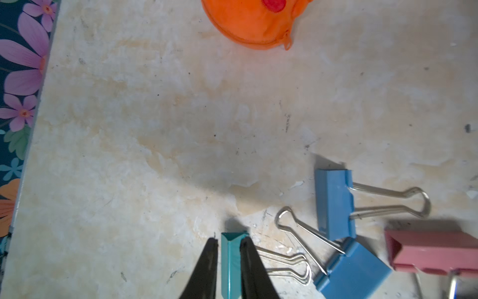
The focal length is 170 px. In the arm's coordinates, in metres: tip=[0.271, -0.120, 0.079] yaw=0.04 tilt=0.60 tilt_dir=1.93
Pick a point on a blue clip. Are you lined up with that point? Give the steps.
Blue clip: pixel (357, 271)
Where the gripper would land, going straight down: (247, 212)
Gap right in the image ≈ 0.090 m
Gap up in the image ≈ -0.038 m
Image right, in the arm's axes = (cos(yaw), sin(yaw)) = (cos(0.04), sin(0.04)) = (0.999, 0.040)
Image up, in the arm's axes = (-sin(yaw), cos(yaw)) = (-0.040, 0.999)
Move = gap right × image right + gap up × image up = 0.090 × (0.999, 0.040) + (-0.038) × (-0.040, 0.999) = (0.091, -0.034) m
New position = tip + move = (0.271, -0.120) + (0.091, -0.034) = (0.362, -0.154) m
Length of the move = √(0.091² + (-0.034)²) = 0.097 m
Lined up (within 0.02 m)? 0.097 ≥ 0.02, so no
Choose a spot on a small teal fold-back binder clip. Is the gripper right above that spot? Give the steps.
Small teal fold-back binder clip: pixel (337, 213)
Where the gripper would land, going straight down: (247, 212)
Gap right in the image ≈ 0.075 m
Gap up in the image ≈ 0.006 m
Image right, in the arm's axes = (cos(yaw), sin(yaw)) = (cos(0.04), sin(0.04)) = (0.999, 0.040)
Image up, in the arm's axes = (-sin(yaw), cos(yaw)) = (-0.040, 0.999)
Move = gap right × image right + gap up × image up = 0.075 × (0.999, 0.040) + 0.006 × (-0.040, 0.999) = (0.075, 0.009) m
New position = tip + move = (0.271, -0.120) + (0.075, 0.009) = (0.346, -0.111) m
Length of the move = √(0.075² + 0.009²) = 0.076 m
Lined up (within 0.02 m)? 0.076 ≥ 0.02, so no
